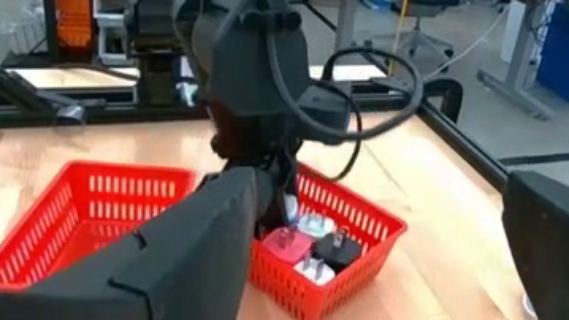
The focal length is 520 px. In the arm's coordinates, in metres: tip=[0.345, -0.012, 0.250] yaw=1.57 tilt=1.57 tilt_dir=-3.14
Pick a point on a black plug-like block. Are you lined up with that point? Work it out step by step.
Black plug-like block: pixel (336, 249)
Going straight down, the gripper lands: below the picture
Gap right in the picture ~ 0.012 m
Gap up in the picture ~ 0.246 m
Picture right, in the arm's axes = (cos(yaw), sin(yaw)) = (cos(1.57), sin(1.57)) = (0.001, 1.000)
Picture up, in the arm's axes = (-sin(yaw), cos(yaw)) = (-1.000, 0.001)
Move = gap right * picture right + gap up * picture up = 0.012 * (0.001, 1.000) + 0.246 * (-1.000, 0.001) = (-0.246, 0.012) m
New position = tip + move = (0.345, -0.012) + (-0.246, 0.012) = (0.099, 0.000) m
Distance to move = sqrt((-0.246)**2 + 0.012**2) = 0.246 m
Lined up (within 0.02 m)? 0.246 >= 0.02, so no
